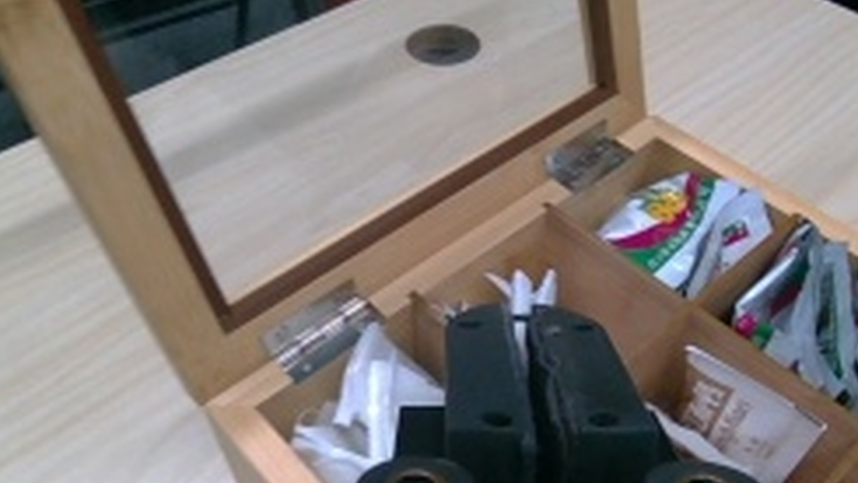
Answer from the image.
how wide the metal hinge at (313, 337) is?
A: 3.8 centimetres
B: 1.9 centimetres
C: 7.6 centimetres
B
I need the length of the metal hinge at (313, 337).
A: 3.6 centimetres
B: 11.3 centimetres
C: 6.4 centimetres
A
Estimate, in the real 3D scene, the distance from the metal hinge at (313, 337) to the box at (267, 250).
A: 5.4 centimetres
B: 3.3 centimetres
B
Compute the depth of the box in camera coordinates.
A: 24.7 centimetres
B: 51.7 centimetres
A
